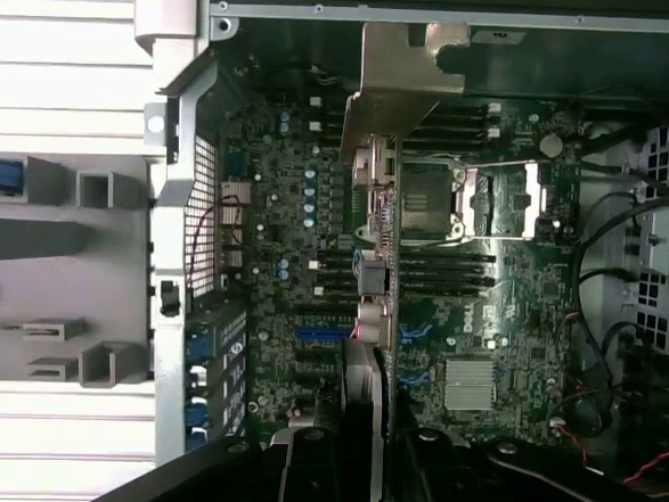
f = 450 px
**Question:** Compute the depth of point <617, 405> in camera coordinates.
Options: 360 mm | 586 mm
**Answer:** 360 mm

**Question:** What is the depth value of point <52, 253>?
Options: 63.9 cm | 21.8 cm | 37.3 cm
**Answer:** 37.3 cm

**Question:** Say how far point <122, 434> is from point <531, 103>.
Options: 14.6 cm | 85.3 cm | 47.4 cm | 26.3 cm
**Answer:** 47.4 cm

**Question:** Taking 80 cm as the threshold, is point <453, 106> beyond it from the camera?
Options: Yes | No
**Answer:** No

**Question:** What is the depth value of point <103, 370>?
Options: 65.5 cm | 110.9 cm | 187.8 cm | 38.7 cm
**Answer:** 38.7 cm

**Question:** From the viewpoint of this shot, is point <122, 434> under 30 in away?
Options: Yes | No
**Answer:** Yes

